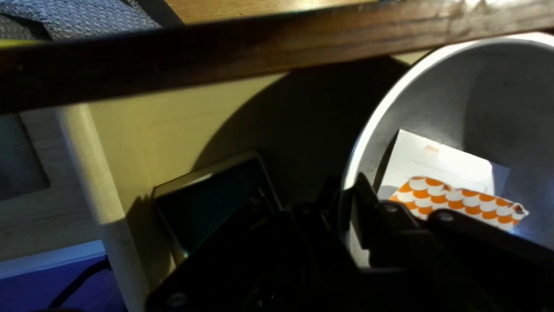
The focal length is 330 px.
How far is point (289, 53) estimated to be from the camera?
0.094 m

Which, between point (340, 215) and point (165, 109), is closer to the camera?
point (340, 215)

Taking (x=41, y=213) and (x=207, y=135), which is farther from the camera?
(x=41, y=213)

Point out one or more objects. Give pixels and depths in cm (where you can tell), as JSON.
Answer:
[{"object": "bowl", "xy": [509, 98], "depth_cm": 19.0}, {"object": "orange-and-white scalloped packet", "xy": [460, 202]}]

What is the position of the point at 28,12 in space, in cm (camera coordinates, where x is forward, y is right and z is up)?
(77.7, -57.3, 33.0)

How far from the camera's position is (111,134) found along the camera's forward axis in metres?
0.151

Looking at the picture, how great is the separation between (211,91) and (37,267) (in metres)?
1.258

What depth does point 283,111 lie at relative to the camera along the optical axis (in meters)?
0.216

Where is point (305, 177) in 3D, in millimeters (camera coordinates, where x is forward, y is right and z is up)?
(234, 20, -15)

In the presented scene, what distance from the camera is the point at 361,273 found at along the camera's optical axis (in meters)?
0.085

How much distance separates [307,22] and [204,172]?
13.9cm

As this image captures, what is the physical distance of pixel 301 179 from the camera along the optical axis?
23.4 cm

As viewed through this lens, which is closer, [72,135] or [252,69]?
[252,69]

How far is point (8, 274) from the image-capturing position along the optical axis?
111.5 centimetres

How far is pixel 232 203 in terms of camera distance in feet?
0.713

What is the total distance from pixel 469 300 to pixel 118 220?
13.0cm

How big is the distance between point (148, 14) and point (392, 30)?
1124 mm

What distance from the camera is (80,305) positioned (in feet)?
2.494
